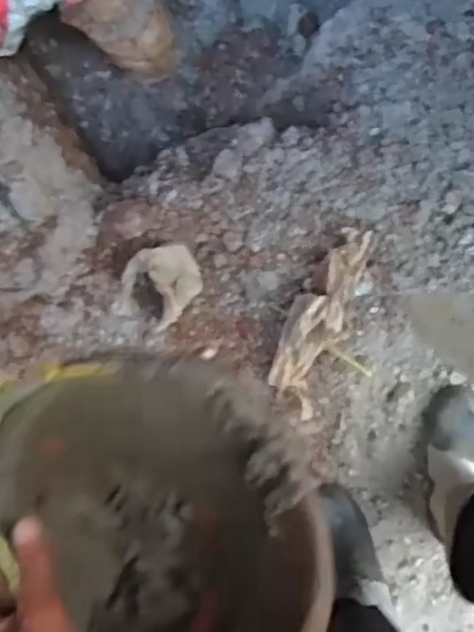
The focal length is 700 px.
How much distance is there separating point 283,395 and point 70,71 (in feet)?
3.26

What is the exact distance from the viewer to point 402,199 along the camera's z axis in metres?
1.22

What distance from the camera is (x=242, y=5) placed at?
1.60 metres

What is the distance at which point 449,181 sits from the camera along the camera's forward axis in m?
1.21

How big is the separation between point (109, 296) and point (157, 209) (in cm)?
18.6

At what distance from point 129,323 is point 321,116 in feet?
1.71

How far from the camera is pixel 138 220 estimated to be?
1305 mm

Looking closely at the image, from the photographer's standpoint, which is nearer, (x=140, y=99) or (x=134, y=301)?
(x=134, y=301)

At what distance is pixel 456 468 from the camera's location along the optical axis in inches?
45.05

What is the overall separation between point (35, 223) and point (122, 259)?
17.9 centimetres

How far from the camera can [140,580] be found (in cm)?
67.9

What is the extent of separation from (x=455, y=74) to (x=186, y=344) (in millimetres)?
657

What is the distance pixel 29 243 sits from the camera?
4.331 feet

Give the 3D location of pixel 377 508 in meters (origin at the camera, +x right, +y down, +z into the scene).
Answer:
(0.243, 0.333, 1.216)

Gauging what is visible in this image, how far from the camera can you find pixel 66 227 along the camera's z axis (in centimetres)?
132.4

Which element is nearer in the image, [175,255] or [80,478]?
[80,478]

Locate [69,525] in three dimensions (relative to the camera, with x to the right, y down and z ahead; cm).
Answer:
(-16.6, 20.9, 69.9)

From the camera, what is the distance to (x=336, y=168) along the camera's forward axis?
1.25 meters

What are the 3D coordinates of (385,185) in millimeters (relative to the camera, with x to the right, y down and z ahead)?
(258, -228, 1229)

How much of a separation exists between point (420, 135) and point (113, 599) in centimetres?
90.5

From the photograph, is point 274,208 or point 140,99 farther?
point 140,99

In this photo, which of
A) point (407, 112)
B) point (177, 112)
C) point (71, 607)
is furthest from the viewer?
point (177, 112)

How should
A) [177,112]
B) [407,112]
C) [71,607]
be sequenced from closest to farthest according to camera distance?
[71,607], [407,112], [177,112]
